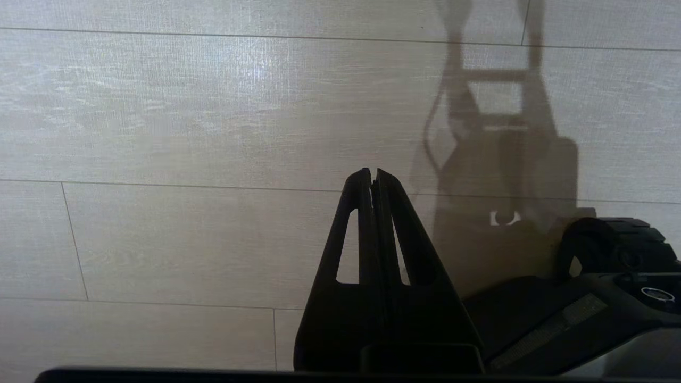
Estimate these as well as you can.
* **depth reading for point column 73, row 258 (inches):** 21
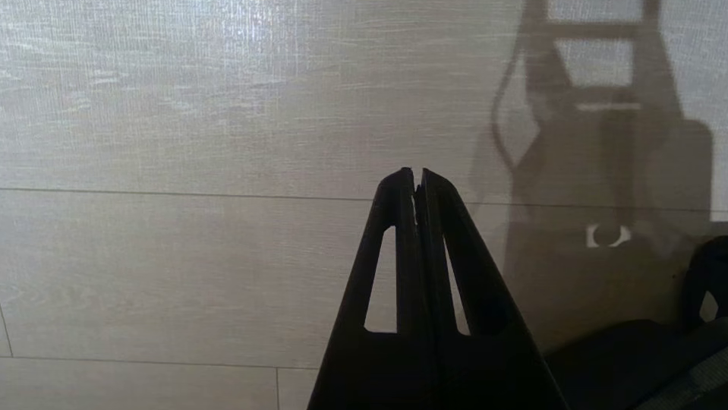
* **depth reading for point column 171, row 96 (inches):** 18
